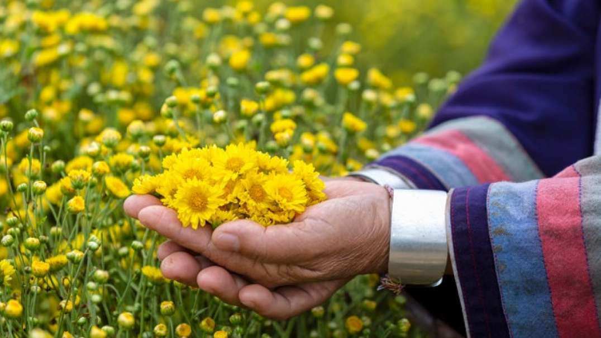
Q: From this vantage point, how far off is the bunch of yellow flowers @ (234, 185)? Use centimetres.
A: 82.4cm
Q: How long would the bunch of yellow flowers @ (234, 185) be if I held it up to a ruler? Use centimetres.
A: 12.9cm
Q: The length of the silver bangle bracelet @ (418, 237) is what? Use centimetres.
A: 6.6cm
